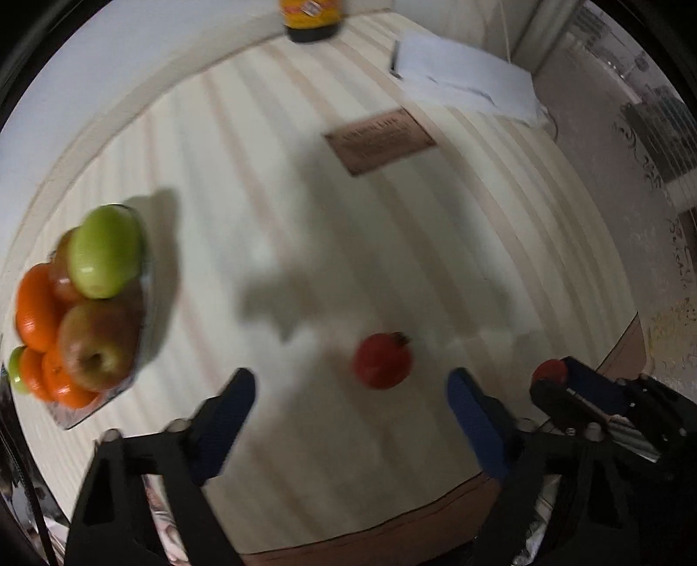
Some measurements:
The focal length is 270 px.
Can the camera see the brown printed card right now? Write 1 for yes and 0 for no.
1
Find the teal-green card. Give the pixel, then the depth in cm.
No teal-green card in view, so I can't say.
